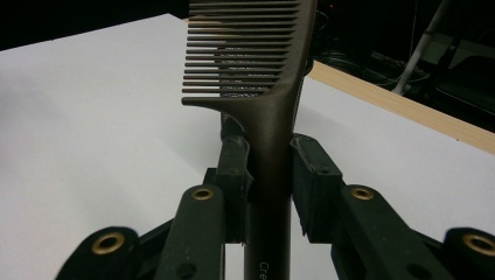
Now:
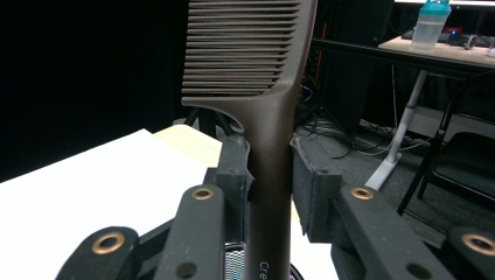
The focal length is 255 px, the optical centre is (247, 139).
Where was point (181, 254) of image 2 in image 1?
on the gripper
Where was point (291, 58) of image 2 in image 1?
moved
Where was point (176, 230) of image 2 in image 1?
on the gripper
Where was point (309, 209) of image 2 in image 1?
on the gripper
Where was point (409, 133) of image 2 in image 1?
[420, 63]
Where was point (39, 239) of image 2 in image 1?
[97, 73]
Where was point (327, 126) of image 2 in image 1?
[340, 57]
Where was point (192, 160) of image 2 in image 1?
hidden
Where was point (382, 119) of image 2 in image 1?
[396, 50]
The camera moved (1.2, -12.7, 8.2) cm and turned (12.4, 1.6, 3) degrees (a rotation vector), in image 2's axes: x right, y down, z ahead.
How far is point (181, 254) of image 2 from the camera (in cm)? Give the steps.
Same point in image 1: it moves with the camera, so can't triangulate
Estimated depth ≈ 5.0 cm
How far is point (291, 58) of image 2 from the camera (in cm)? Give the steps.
Same point in image 1: it moved, so can't triangulate
Estimated depth ≈ 9.8 cm
